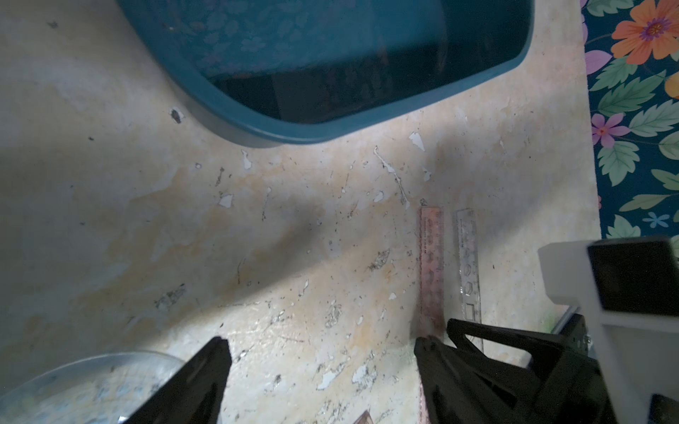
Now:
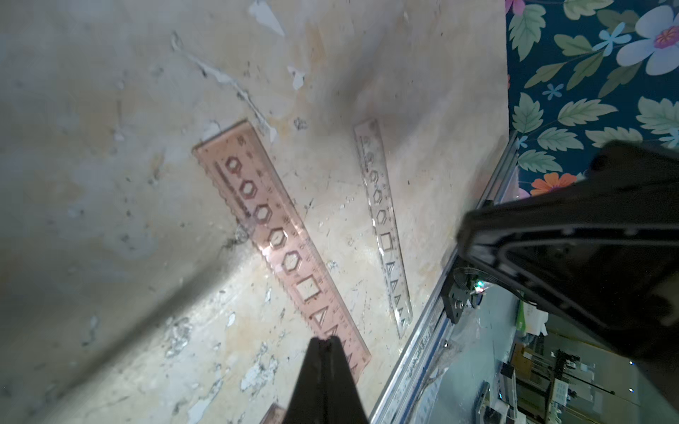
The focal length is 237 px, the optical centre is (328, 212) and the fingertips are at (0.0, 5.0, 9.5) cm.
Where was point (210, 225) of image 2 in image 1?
[365, 250]
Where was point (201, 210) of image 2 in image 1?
[364, 239]
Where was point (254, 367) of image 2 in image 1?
[363, 367]
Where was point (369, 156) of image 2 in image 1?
[465, 236]
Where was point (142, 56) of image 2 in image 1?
[362, 155]
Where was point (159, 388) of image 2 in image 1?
[316, 346]
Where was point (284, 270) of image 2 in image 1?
[395, 299]
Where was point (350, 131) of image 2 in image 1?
[454, 214]
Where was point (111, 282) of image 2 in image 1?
[319, 264]
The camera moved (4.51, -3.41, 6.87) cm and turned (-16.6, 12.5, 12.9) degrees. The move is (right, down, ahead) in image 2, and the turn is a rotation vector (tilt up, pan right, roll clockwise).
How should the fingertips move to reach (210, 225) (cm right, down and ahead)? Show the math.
Match in image 1: (365, 250)
Lens distortion: small
Without the rotation = (365, 250) rotated by (16.6, -12.5, -12.9) degrees = (313, 178)
Disparity in x = 313 - 210 = 103 px
Pixels from centre = 313 - 328 = -15 px
Depth = (focal length * move right - pixels from centre * move ahead) / disparity = (237 * 4.51 - (-15) * 6.87) / 103 = (1068.87 - (-103.05)) / 103 = 1171.92 / 103 = 11.4 cm
Right of the camera = (x - centre x) * depth / focal length = (210 - 328) * 11.4 / 237 = -5.7 cm
Down from the camera = (y - centre y) * depth / focal length = (225 - 212) * 11.4 / 237 = 0.6 cm
Offset = (right, down, depth) - fingertips = (-5.7, 0.6, 11.4) - (0.0, 5.0, 9.5) = (-5.7, -4.4, 1.9) cm
Would the fingertips close on that exact spot? no
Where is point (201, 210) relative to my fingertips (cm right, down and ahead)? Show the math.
Match in image 1: (364, 239)
Lens distortion: small
Without the rotation = (364, 239) rotated by (16.6, -12.5, -12.9) degrees = (309, 167)
Disparity in x = 309 - 201 = 108 px
Pixels from centre = 309 - 328 = -19 px
Depth = (focal length * move right - pixels from centre * move ahead) / disparity = (237 * 4.51 - (-19) * 6.87) / 108 = (1068.87 - (-130.53)) / 108 = 1199.4 / 108 = 11.1 cm
Right of the camera = (x - centre x) * depth / focal length = (201 - 328) * 11.1 / 237 = -5.9 cm
Down from the camera = (y - centre y) * depth / focal length = (210 - 212) * 11.1 / 237 = -0.1 cm
Offset = (right, down, depth) - fingertips = (-5.9, -0.1, 11.1) - (0.0, 5.0, 9.5) = (-5.9, -5.1, 1.6) cm
Would the fingertips close on that exact spot? no
